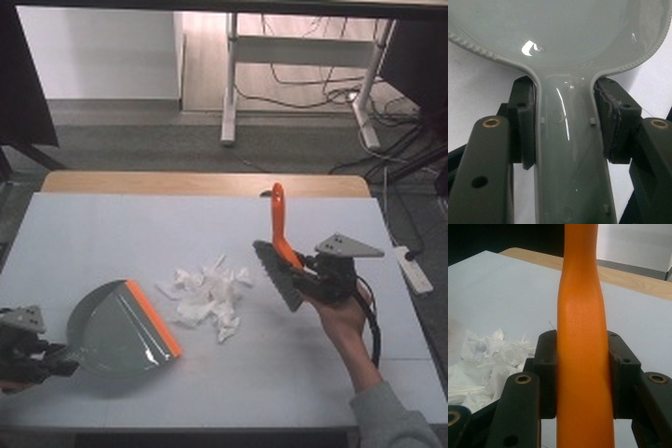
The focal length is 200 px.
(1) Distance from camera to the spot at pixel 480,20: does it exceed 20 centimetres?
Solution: nope
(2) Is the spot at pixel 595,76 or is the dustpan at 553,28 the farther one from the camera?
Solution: the dustpan at 553,28
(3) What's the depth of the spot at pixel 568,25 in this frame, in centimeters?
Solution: about 13.8 centimetres
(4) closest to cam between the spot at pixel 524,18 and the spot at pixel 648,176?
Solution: the spot at pixel 648,176
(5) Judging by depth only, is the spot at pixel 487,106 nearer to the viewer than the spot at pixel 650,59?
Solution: yep
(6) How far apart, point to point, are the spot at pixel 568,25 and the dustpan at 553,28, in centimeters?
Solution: about 1.1 centimetres
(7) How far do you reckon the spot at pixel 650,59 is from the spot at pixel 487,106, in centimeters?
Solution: about 14.5 centimetres
